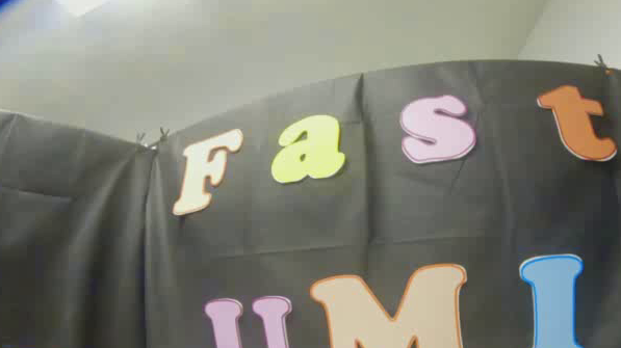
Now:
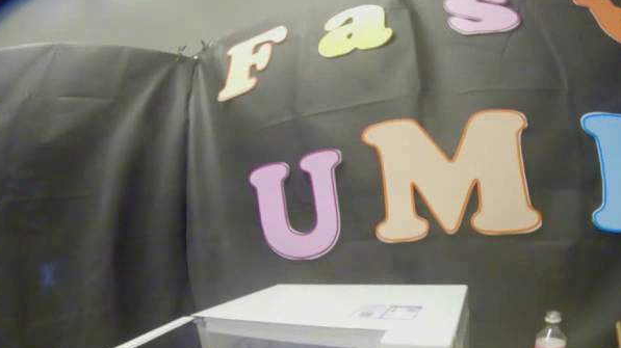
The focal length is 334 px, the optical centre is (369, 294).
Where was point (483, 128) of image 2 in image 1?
[424, 285]
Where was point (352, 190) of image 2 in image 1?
[301, 337]
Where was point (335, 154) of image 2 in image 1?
[285, 303]
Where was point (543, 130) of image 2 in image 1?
[482, 282]
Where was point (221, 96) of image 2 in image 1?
[176, 208]
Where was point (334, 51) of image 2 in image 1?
[286, 176]
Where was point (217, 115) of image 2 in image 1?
[173, 230]
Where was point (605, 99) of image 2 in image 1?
[548, 238]
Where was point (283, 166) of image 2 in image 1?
[237, 304]
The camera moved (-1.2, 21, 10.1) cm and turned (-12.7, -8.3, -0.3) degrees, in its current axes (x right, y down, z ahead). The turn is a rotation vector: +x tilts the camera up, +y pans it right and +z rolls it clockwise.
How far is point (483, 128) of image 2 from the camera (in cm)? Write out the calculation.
In image 1: (424, 285)
Lens distortion: too large to triangulate
Depth by eye ≈ 60.1 cm
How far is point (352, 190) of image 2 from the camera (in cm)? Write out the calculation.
In image 1: (301, 337)
Lens distortion: too large to triangulate
Depth by eye ≈ 74.7 cm
